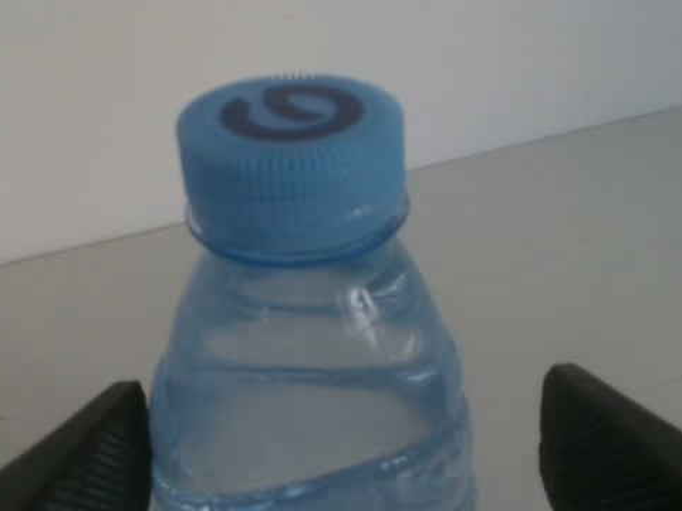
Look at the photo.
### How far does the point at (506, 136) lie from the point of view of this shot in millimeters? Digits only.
431

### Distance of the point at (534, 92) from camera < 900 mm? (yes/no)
Yes

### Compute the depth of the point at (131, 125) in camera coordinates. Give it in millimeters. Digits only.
326

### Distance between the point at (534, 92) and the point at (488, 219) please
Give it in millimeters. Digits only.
110

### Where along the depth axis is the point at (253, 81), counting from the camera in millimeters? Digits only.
342

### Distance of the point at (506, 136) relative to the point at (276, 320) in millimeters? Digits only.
220

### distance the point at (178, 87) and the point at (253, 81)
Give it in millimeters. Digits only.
40

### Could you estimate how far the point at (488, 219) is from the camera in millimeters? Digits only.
363

